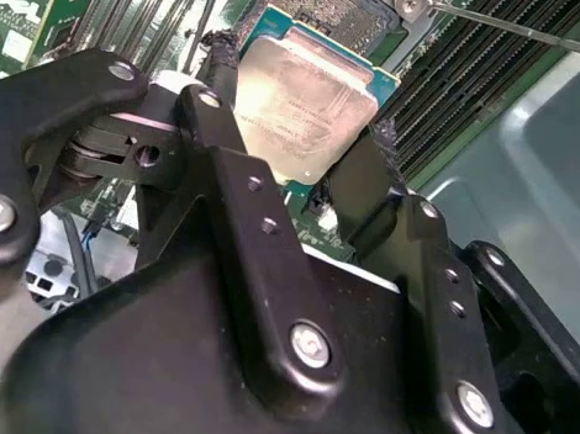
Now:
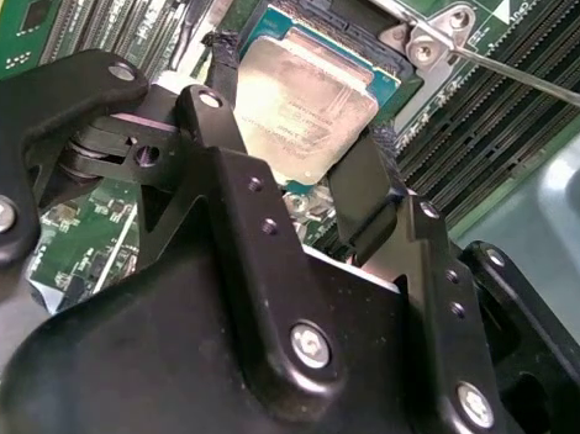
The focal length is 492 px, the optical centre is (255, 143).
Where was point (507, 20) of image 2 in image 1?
out of view
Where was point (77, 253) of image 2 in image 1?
[103, 181]
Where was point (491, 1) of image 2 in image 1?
out of view
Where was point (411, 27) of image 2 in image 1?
out of view
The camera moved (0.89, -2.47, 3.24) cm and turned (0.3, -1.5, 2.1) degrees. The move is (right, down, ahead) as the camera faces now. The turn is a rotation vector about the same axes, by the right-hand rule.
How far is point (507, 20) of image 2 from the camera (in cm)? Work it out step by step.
In image 1: out of view, so can't triangulate
Depth ≈ 14.5 cm
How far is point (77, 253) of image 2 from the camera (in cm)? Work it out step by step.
In image 1: (103, 181)
Lens distortion: small
With the camera's turn undone = (103, 181) rotated by (-0.3, 1.5, -2.1) degrees = (118, 189)
Disparity in y = 189 − 253 = -64 px
Pixels from centre = 189 − 143 = 46 px
Depth = (focal length × move down − pixels from centre × move ahead) / disparity = (492 × (-2.47) − 46 × 3.24) / (-64) = (-1215.24 − 149.04) / (-64) = -1364.28 / (-64) = 21.3 cm
